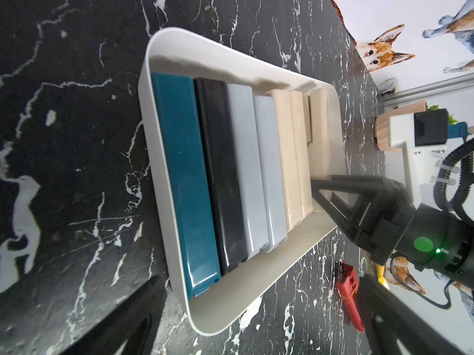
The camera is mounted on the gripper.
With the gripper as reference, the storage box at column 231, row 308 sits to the left.
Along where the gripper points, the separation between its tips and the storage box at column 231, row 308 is 0.028 metres.
